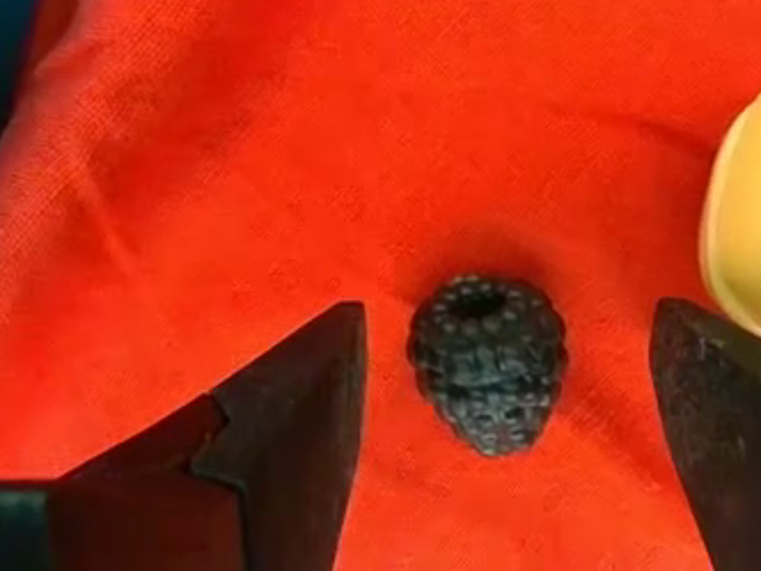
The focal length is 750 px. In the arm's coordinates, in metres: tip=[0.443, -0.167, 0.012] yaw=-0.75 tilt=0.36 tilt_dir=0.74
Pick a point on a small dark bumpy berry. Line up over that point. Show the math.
Small dark bumpy berry: pixel (489, 361)
Where the gripper would land: (488, 330)
Offset right in the picture ≈ 0.001 m
Offset up in the picture ≈ -0.005 m
Picture right, in the arm's axes = (cos(yaw), sin(yaw)) = (cos(-0.75), sin(-0.75)) = (0.732, -0.682)
Picture up, in the arm's axes = (-sin(yaw), cos(yaw)) = (0.682, 0.732)
Move = offset right · picture right + offset up · picture up = 0.001 · (0.732, -0.682) + (-0.005) · (0.682, 0.732) = (-0.003, -0.004) m
Goal = tip + move = (0.443, -0.167) + (-0.003, -0.004) = (0.440, -0.171) m
Distance to move = √((-0.003)² + (-0.004)²) = 0.005 m
Lined up already (within 0.02 m)? 0.005 < 0.02, so yes
